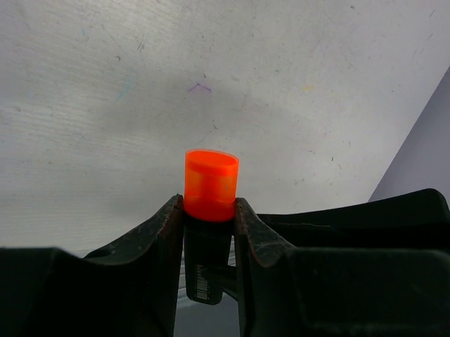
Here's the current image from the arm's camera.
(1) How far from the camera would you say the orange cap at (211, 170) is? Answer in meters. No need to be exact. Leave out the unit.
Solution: 0.12
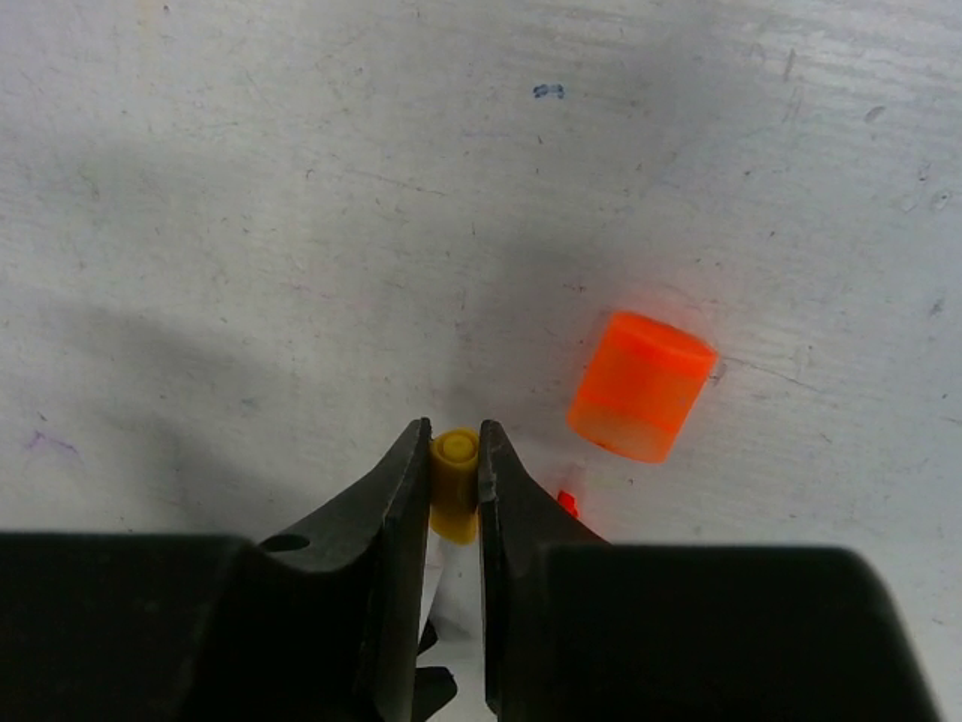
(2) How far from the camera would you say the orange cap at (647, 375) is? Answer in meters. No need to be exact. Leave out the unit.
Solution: 0.14
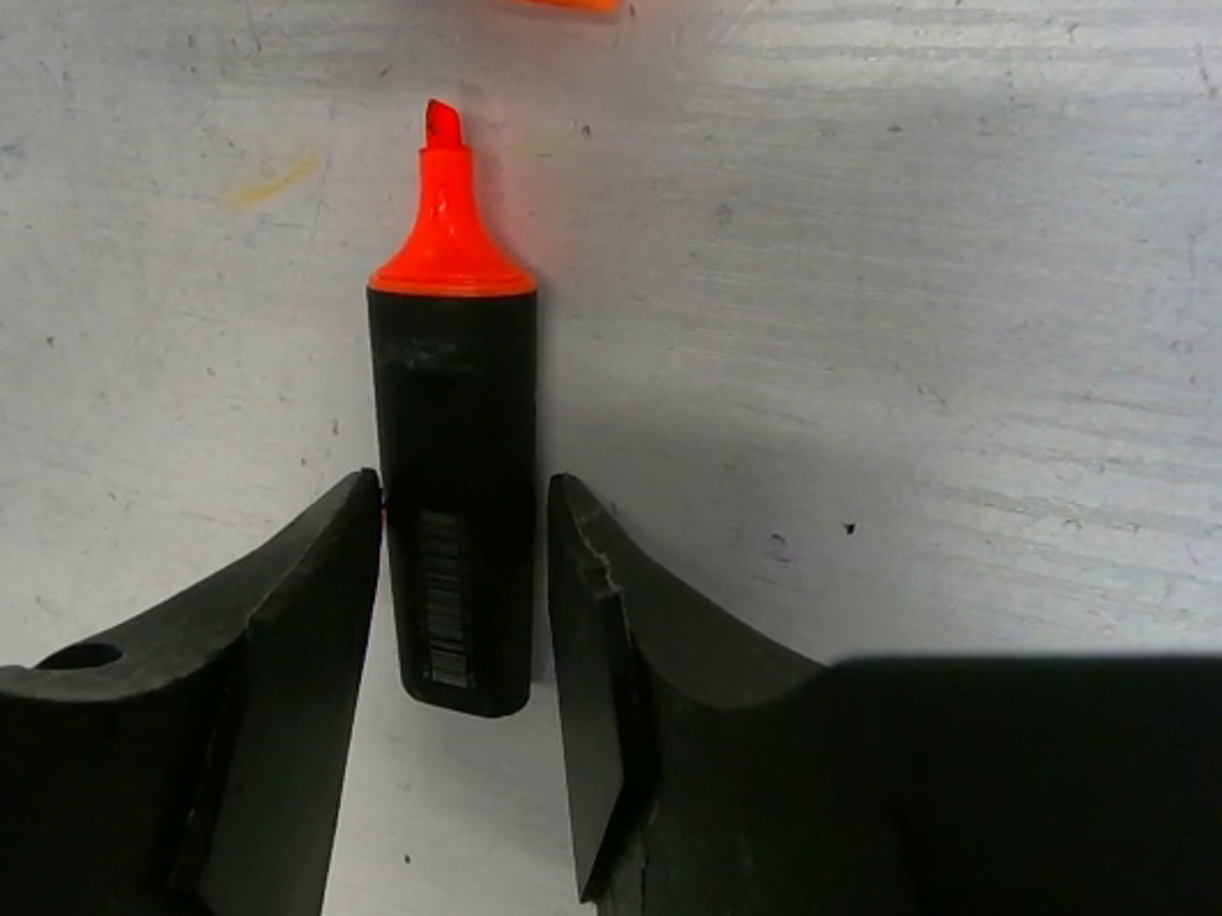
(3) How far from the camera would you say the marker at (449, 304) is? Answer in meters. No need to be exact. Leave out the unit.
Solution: 0.13
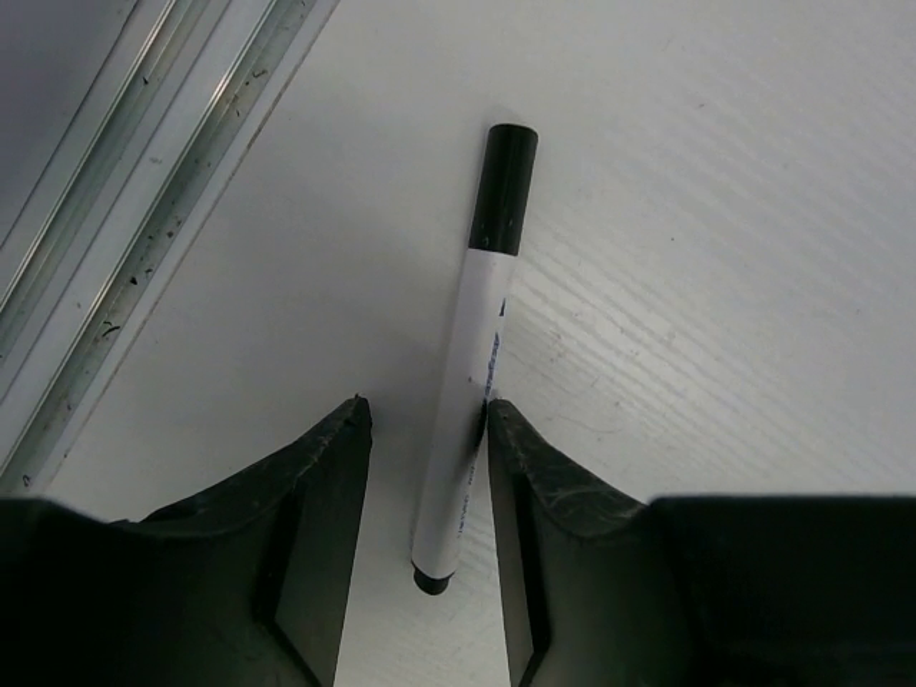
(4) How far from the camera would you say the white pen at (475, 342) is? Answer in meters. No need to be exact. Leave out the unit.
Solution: 0.15
